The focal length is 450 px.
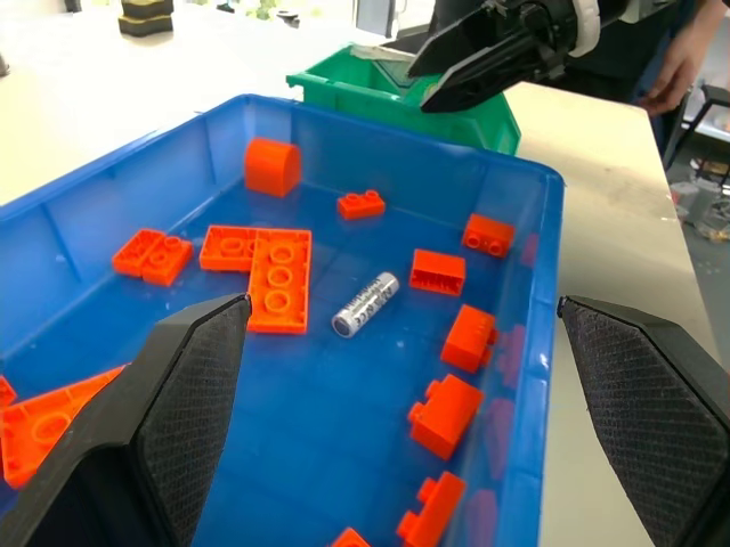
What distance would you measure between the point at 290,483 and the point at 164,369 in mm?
124

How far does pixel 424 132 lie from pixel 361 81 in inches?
4.95

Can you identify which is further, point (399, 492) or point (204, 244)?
point (204, 244)

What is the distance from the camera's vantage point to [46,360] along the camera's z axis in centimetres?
19.8

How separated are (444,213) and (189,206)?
168mm

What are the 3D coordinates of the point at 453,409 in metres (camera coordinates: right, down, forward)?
(0.037, 0.054, 0.188)

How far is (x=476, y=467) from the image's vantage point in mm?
169

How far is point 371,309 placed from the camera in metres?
0.230

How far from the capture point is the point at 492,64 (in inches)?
10.08

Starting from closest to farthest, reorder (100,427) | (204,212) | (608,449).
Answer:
(100,427) → (608,449) → (204,212)

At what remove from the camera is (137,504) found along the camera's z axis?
0.193 feet

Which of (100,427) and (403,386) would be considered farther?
(403,386)

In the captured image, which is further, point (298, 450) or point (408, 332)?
point (408, 332)

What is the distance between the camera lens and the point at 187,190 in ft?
0.922

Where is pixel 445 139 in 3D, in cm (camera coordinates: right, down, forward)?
(5.2, -9.1, 28.8)

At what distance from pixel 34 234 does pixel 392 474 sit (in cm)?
18.6

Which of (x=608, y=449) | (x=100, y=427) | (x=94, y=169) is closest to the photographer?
(x=100, y=427)

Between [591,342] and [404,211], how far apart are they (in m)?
0.238

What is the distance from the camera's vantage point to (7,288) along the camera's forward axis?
0.621ft

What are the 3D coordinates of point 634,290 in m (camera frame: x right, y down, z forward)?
(0.180, 0.006, 0.297)

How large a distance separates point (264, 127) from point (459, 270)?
0.579ft

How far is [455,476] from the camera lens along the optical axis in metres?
0.176

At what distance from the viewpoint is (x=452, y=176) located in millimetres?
294
